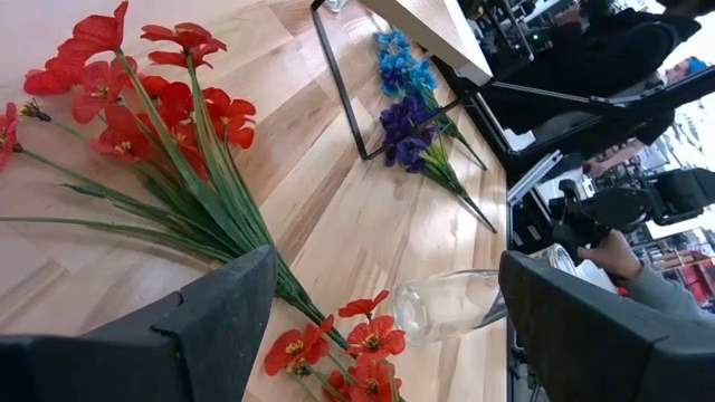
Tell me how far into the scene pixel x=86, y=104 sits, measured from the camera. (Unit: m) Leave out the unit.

0.167

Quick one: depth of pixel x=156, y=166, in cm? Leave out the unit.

20.0

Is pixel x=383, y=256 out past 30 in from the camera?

No

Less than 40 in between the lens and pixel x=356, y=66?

Yes

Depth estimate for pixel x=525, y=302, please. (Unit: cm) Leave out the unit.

9.3

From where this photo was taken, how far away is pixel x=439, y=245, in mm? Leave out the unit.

437

